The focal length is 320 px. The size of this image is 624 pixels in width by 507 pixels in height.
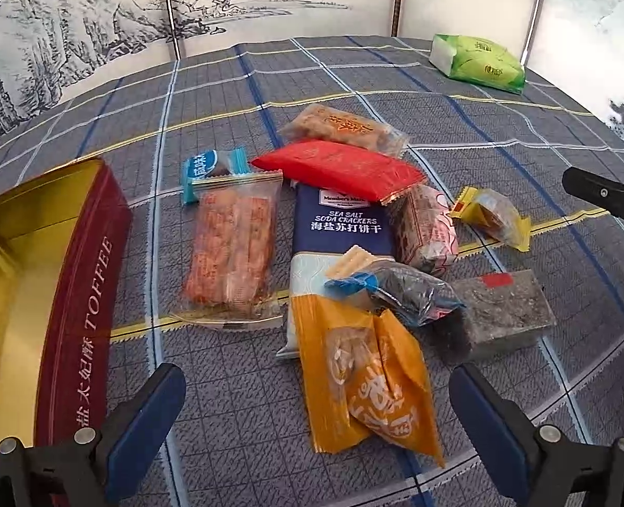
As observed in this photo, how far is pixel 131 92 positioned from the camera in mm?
379

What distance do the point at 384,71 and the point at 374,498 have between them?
457mm

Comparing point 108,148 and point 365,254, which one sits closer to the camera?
point 365,254

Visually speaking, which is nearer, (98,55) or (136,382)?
(136,382)

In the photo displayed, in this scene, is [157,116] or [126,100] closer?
[157,116]

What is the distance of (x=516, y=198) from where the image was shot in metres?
0.225

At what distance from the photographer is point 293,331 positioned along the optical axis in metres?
0.139

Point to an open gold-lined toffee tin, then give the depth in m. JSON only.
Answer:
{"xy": [80, 295], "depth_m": 0.128}

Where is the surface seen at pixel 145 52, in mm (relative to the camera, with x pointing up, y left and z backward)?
(430, 350, -516)

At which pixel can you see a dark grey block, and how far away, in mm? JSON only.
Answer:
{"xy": [503, 311], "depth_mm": 133}

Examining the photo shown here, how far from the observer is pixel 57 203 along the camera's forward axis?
0.194 m

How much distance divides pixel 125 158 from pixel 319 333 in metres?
0.259

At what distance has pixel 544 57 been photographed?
66.9cm

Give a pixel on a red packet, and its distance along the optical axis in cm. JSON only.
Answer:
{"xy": [336, 170], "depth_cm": 18.7}

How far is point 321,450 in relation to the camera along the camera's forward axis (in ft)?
0.380

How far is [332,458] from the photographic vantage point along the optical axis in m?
0.118

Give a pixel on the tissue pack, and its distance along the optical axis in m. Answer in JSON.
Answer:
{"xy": [482, 63], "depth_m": 0.357}

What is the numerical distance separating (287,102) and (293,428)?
0.299m

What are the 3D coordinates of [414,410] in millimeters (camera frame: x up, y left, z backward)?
(-55, -36, -100)

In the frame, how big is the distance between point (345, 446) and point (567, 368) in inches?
5.50

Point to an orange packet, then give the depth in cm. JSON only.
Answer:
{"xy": [373, 389], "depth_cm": 10.3}

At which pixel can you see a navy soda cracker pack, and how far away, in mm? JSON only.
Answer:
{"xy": [341, 222], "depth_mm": 180}

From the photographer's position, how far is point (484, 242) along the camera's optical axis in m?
0.193
